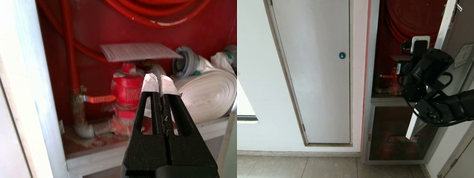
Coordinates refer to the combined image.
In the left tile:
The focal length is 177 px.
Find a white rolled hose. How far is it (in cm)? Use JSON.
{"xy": [208, 93], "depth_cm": 64.1}
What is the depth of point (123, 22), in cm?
53.6
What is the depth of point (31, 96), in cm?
35.9
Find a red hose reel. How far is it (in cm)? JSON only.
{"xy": [156, 12], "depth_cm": 49.4}
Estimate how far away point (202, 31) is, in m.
0.663
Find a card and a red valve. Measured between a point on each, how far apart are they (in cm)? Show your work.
Card: pixel (138, 51), depth ~ 47.9 cm
Red valve: pixel (127, 89), depth ~ 50.2 cm
Difference in the image plane ~ 10.9 cm
Depth difference = 50.2 - 47.9 = 2.3 cm
Distance = sqrt(difference in the image plane**2 + depth difference**2) = sqrt(10.9**2 + 2.3**2) = 11.1 cm
